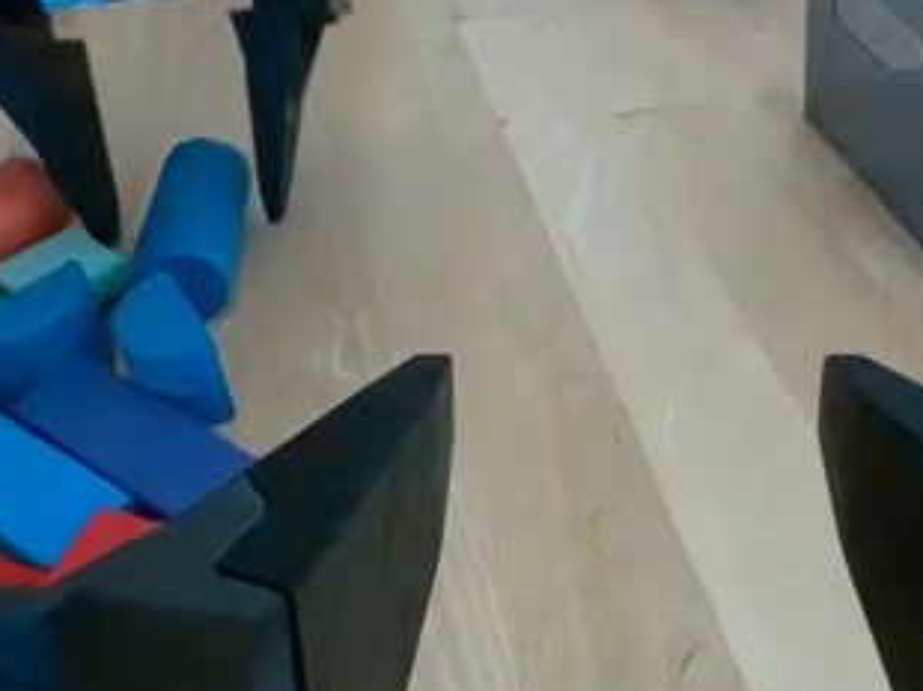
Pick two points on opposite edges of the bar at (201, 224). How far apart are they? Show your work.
True span ≈ 3.0 cm
Opposite edges: (150, 208), (241, 238)
Span in the image = √((241 − 150)² + (238 − 208)²) = 96 px
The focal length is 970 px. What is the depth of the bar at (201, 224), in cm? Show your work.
Depth = focal length × true span ÷ span in the image = 970 × 3.0 ÷ 96 = 30.3 cm
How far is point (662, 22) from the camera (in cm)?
45.5
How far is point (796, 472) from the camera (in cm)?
25.5
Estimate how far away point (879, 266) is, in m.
0.318
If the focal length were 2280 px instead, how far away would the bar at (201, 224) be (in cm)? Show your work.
Depth = focal length × true span ÷ span in the image = 2280 × 3.0 ÷ 96 = 71.2 cm
